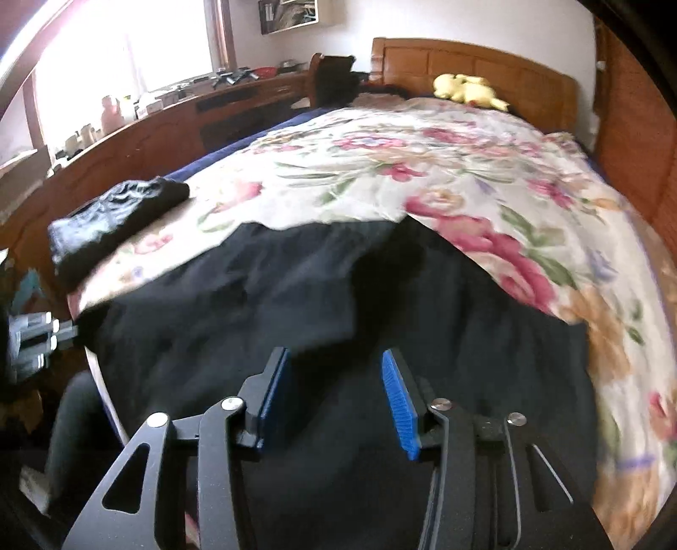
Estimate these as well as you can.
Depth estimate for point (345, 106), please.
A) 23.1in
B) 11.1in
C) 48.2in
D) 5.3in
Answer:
C
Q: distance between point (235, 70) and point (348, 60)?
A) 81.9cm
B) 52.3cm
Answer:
A
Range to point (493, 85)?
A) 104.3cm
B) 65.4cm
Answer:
A
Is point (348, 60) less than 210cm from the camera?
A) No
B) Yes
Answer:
B
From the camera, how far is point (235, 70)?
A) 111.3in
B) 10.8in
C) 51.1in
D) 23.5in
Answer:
C
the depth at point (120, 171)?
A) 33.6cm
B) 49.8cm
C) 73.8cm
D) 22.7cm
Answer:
C
